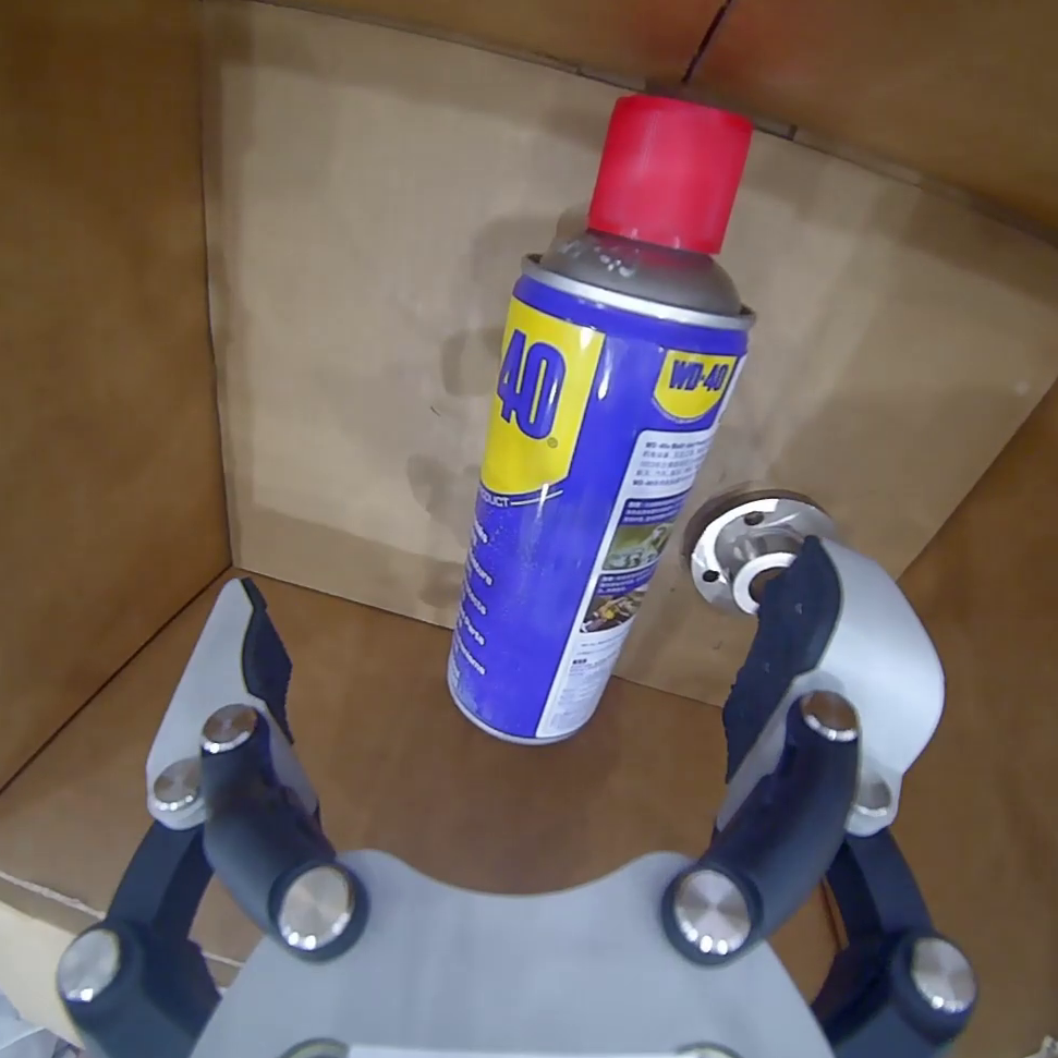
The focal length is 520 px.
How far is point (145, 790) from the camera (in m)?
0.164
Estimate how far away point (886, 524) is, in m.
0.192
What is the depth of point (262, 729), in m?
0.084
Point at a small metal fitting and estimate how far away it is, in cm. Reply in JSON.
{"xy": [746, 545], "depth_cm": 19.1}
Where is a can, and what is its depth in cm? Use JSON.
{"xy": [575, 474], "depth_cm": 13.1}
